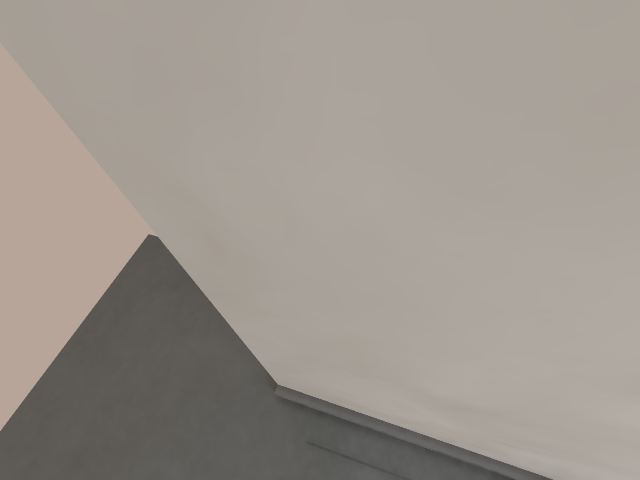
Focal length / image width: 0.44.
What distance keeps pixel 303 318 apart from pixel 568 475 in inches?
47.76

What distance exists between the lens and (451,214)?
0.585ft

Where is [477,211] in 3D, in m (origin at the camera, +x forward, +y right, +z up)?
(0.170, 0.091, 0.016)

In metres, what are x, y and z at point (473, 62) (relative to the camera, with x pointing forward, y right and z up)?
(0.111, 0.058, 0.067)

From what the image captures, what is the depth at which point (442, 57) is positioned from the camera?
0.113 meters

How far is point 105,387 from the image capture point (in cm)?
150.4

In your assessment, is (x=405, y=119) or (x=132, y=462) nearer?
(x=405, y=119)

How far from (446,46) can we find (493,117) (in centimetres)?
3.7

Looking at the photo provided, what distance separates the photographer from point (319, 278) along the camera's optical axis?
1.008 ft

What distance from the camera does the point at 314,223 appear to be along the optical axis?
0.229 m

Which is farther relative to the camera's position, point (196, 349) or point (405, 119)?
point (196, 349)

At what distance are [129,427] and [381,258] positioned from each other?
1.753m

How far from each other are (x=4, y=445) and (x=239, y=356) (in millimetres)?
1101

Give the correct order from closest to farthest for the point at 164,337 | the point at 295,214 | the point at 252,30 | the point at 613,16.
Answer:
the point at 613,16, the point at 252,30, the point at 295,214, the point at 164,337

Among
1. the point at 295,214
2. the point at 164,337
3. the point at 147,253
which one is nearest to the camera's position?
the point at 295,214

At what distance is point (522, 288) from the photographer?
0.713 ft

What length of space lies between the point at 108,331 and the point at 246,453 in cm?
101.4

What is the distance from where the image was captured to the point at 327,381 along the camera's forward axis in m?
0.871

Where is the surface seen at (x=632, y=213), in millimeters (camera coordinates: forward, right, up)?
(142, 151, 13)

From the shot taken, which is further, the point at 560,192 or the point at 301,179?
the point at 301,179

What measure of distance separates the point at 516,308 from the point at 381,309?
0.127 m

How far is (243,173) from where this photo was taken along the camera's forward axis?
0.672 ft

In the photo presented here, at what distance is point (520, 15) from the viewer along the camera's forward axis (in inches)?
3.81
